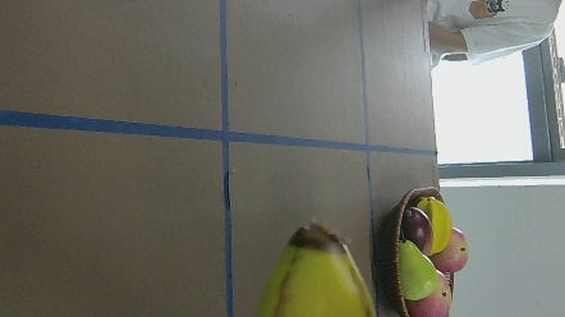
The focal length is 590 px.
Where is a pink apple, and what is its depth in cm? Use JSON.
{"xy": [432, 307], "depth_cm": 93.0}
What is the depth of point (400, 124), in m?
1.08
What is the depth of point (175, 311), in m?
0.53
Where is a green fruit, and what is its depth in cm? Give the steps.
Location: (418, 271)
Endpoints: (414, 244), (421, 298)
Size in the image = sqrt((421 - 414)^2 + (298 - 244)^2) = 54 px
True size ≈ 7.9 cm
Depth = focal length * true size / size in the image = 590 * 7.9 / 54 = 86.3 cm
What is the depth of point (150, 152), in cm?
51.7
